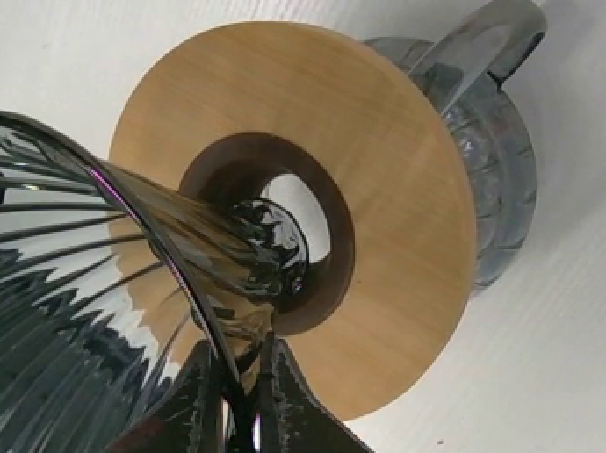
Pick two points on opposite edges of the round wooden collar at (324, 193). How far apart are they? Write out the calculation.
Physical span ~ 10.9 cm
Opposite edges: (190, 39), (449, 337)
Span in the image = sqrt((449 - 190)**2 + (337 - 39)**2) = 395 px
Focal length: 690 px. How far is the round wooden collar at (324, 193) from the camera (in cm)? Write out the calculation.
Depth = focal length * physical span / span in the image = 690 * 10.9 / 395 = 19.0 cm
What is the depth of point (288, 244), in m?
0.202
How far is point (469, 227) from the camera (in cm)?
17.1
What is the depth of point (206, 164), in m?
0.204
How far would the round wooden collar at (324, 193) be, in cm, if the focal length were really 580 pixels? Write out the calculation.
Depth = focal length * physical span / span in the image = 580 * 10.9 / 395 = 16.0 cm
